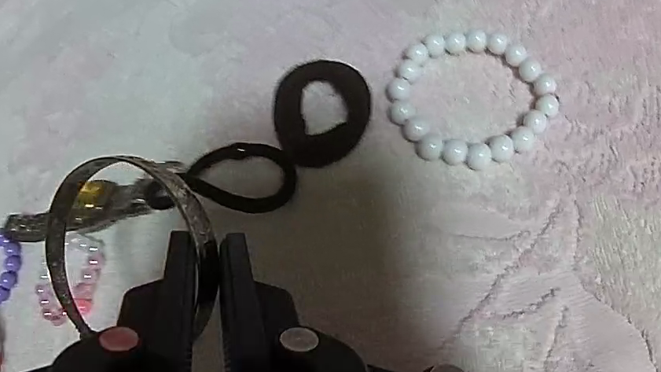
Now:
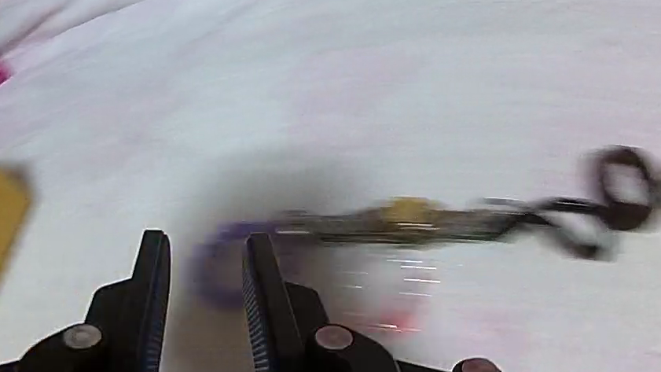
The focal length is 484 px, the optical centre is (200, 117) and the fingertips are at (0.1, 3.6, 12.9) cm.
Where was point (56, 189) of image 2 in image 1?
out of view
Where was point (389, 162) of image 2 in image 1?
[93, 147]
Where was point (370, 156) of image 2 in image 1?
[78, 146]
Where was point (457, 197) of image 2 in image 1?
[123, 173]
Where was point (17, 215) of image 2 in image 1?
out of view
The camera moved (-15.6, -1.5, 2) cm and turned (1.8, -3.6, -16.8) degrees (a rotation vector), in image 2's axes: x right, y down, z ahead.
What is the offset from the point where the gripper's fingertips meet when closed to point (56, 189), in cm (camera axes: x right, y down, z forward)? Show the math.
Match in image 1: out of view, so can't triangulate
Estimated depth: about 35.8 cm
Right of the camera: about -11.1 cm
Down from the camera: about 5.5 cm
From the fingertips = (right, down, depth) - fingertips = (-11.1, 5.5, 35.8) - (0.1, 3.6, 12.9) = (-11.2, 1.9, 22.9) cm
Is that point where the fingertips would close? no
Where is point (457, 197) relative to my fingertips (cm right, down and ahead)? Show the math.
Match in image 1: (123, 173)
Lens distortion: too large to triangulate
Estimated depth: about 22.1 cm
Right of the camera: about 13.2 cm
Down from the camera: about 4.1 cm
From the fingertips = (right, down, depth) - fingertips = (13.2, 4.1, 22.1) - (0.1, 3.6, 12.9) = (13.1, 0.5, 9.2) cm
Is that point where the fingertips would close? no
